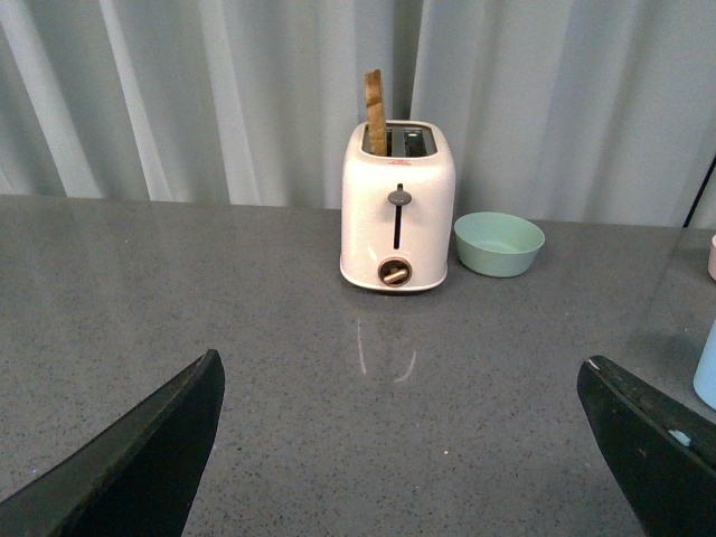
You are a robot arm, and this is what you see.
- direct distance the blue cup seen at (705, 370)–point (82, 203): 948mm
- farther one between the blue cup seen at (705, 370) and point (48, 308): Point (48, 308)
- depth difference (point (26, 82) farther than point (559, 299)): 143mm
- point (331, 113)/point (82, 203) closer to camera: Point (331, 113)
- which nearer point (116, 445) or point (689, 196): Point (116, 445)
